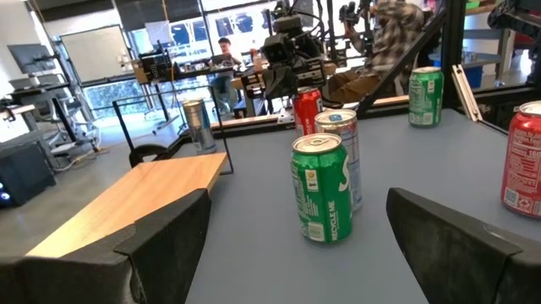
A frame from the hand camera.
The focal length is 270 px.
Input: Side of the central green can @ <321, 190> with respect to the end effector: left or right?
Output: Right
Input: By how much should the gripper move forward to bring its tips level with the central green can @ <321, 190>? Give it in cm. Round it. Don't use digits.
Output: Seventeen centimetres
